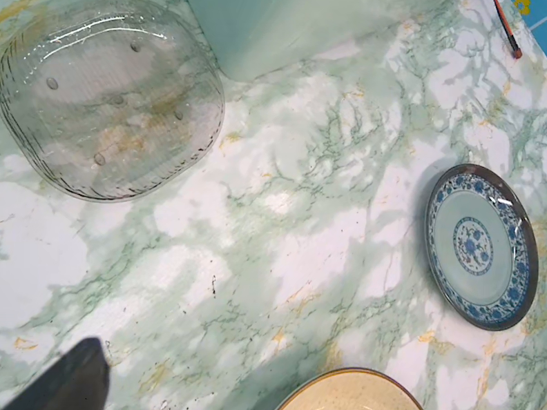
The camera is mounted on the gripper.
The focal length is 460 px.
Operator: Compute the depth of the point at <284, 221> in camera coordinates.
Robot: 0.410m
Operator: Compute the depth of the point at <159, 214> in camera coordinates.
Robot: 0.370m
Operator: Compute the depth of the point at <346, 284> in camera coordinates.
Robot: 0.423m
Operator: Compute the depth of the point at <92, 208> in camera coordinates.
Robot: 0.352m
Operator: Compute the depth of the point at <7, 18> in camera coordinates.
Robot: 0.349m
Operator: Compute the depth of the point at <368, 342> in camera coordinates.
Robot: 0.421m
